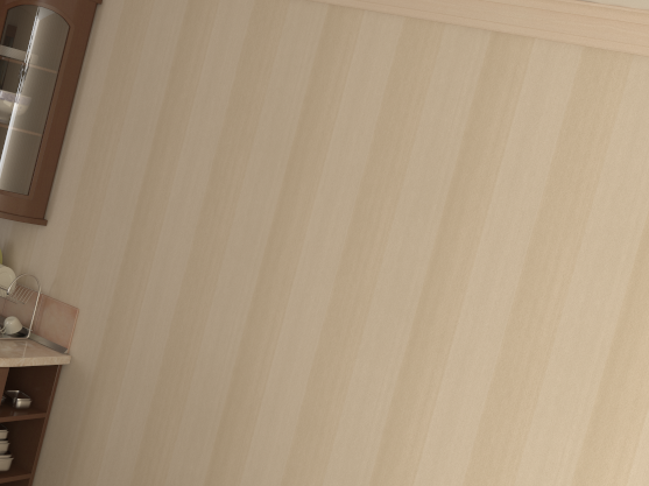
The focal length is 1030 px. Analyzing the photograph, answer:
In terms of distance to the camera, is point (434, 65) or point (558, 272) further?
point (434, 65)

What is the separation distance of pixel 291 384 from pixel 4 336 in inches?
50.1

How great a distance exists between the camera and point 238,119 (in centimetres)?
378

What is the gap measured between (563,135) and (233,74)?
4.17ft

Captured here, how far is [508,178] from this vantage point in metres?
3.25

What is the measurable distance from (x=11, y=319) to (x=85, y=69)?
1057mm

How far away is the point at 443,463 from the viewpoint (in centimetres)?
330

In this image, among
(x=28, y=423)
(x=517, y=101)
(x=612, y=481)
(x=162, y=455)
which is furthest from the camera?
(x=28, y=423)

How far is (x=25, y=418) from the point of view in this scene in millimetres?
4009

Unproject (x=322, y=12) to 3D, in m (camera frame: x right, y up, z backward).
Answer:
(-0.01, 0.81, -3.63)

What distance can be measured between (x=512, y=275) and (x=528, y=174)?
1.04 ft

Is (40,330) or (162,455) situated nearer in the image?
(162,455)

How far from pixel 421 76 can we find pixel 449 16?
0.70 feet

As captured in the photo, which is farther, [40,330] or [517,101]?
[40,330]

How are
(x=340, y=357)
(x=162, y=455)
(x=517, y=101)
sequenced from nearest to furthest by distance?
(x=517, y=101) < (x=340, y=357) < (x=162, y=455)

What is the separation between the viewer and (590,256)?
3109mm

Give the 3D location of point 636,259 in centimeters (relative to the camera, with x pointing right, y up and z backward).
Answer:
(91, -5, -304)

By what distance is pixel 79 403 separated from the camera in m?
4.07

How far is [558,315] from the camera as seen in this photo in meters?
3.15

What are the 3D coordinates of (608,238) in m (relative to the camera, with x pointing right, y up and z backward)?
(0.84, 0.01, -3.09)

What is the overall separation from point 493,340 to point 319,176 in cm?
84

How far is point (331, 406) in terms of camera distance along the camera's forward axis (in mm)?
3510

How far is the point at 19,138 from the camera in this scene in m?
4.07
